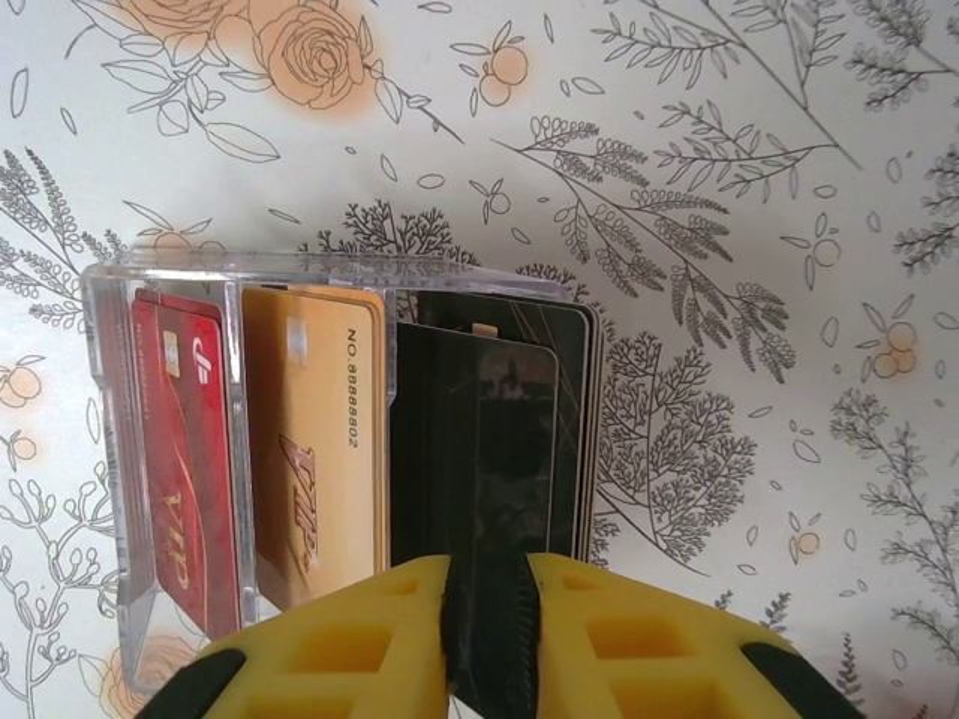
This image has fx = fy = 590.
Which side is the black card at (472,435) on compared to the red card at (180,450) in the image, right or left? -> right
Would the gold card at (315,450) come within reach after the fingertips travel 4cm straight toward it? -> no
